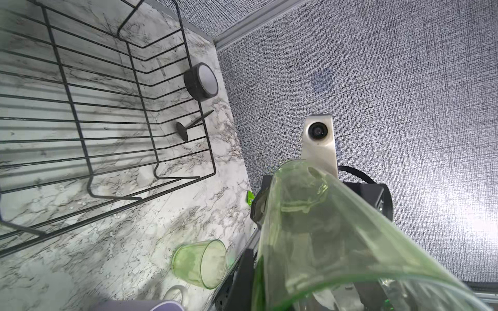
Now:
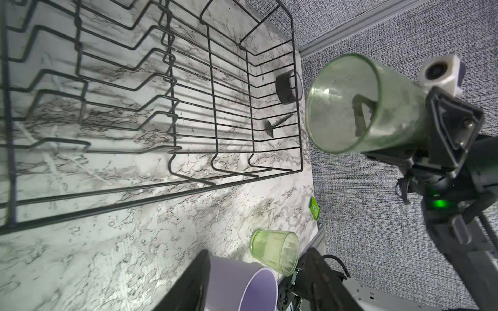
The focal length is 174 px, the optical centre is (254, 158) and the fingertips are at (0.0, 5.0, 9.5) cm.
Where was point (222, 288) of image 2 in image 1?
out of view
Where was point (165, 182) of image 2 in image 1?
out of view
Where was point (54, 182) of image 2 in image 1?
out of view
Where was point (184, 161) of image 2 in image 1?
[33, 198]
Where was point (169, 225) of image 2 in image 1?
[14, 293]
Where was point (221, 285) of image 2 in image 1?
out of view
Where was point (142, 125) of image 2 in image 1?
out of view
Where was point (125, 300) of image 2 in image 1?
out of view
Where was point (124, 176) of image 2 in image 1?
out of view
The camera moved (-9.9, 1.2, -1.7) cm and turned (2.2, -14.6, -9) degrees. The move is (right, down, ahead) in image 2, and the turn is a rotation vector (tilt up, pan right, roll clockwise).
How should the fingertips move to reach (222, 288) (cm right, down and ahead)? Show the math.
Match in image 1: out of view, so can't triangulate
Estimated depth ≈ 23.3 cm
Right of the camera ≈ -4.2 cm
Down from the camera ≈ 16.2 cm
From the fingertips = (right, down, depth) − fingertips = (-4.2, 16.2, 23.3) − (0.0, 5.0, 9.5) = (-4.2, 11.2, 13.8) cm
Between the fingers? no
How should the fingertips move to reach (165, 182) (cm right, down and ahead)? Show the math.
Match in image 1: out of view, so can't triangulate
Estimated depth ≈ 26.8 cm
Right of the camera ≈ -13.8 cm
Down from the camera ≈ 3.4 cm
From the fingertips = (right, down, depth) − fingertips = (-13.8, 3.4, 26.8) − (0.0, 5.0, 9.5) = (-13.8, -1.6, 17.3) cm
Between the fingers? no
